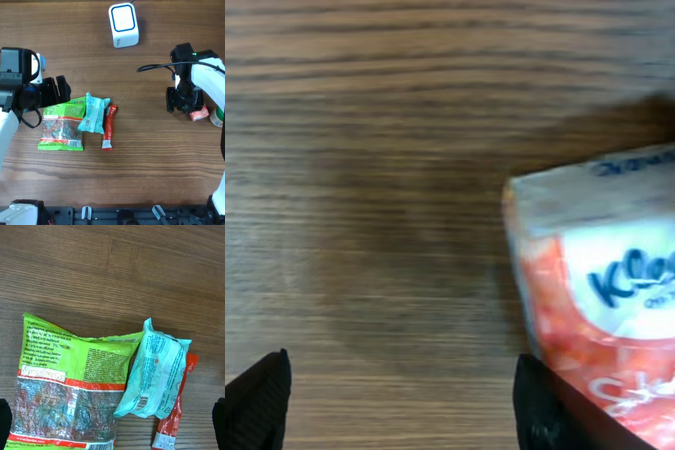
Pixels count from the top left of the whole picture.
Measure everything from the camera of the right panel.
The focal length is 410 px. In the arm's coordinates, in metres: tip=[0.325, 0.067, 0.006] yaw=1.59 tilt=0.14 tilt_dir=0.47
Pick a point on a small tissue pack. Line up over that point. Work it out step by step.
Small tissue pack: pixel (667, 300)
Going straight down, the gripper lands at: (397, 315)
Error right in the picture ≈ 0.052 m
Error up in the picture ≈ 0.026 m
Picture right, in the arm's axes = (cos(yaw), sin(yaw)) = (cos(1.59), sin(1.59)) = (-0.019, 1.000)
Picture up, in the arm's axes = (-sin(yaw), cos(yaw)) = (-1.000, -0.019)
Move = error right · picture right + error up · picture up = 0.052 · (-0.019, 1.000) + 0.026 · (-1.000, -0.019) = (-0.027, 0.052) m
Target = tip + move = (0.325, 0.067) + (-0.027, 0.052) = (0.298, 0.119) m
Length of the move = √((-0.027)² + 0.052²) = 0.059 m
Lined up to begin with (within 0.02 m)? 0.059 ≥ 0.02, so no
